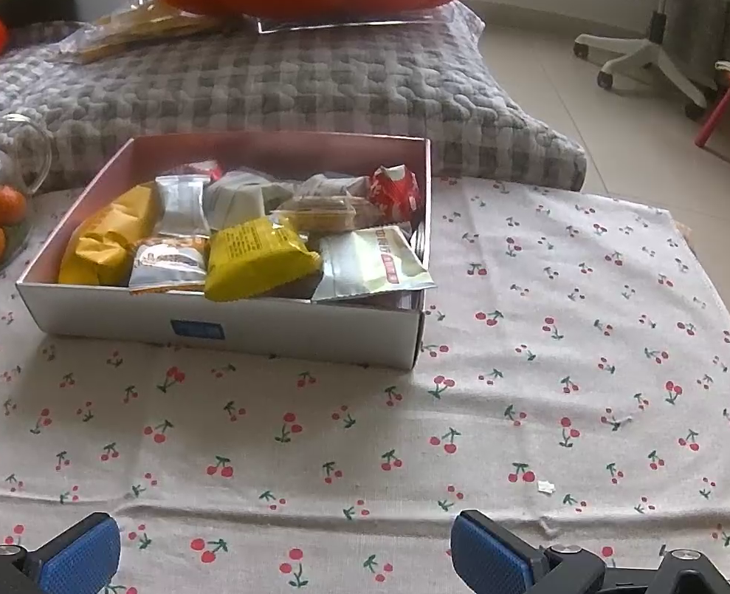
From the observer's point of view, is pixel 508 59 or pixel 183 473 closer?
pixel 183 473

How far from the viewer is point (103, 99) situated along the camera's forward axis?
1.504 feet

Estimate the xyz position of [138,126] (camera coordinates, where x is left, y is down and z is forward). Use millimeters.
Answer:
(197, -160, 452)

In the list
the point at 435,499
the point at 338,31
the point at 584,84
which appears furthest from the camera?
the point at 584,84

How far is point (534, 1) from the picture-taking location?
1.935 meters

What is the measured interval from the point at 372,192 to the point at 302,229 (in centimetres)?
5.4

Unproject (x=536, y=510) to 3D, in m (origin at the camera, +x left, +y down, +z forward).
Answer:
(-0.087, 0.100, 0.246)

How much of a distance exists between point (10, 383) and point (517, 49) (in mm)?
1910

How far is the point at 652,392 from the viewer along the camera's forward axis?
0.993ft

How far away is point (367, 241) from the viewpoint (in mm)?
314

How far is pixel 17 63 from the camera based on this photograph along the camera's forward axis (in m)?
0.660

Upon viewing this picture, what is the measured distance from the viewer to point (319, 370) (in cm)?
30.6

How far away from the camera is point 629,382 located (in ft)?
1.009

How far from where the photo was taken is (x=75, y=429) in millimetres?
277

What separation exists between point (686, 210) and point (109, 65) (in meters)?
1.119

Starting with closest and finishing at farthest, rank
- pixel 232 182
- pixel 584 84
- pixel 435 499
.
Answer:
pixel 435 499
pixel 232 182
pixel 584 84

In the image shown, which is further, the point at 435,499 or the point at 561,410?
the point at 561,410

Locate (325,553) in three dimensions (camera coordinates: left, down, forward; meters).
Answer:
(0.016, 0.115, 0.228)

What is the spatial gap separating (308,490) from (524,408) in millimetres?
127

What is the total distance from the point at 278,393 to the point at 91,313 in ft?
0.416

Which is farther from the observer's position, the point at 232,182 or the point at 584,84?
the point at 584,84

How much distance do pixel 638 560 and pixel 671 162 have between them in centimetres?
129.1

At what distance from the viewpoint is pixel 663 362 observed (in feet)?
1.050
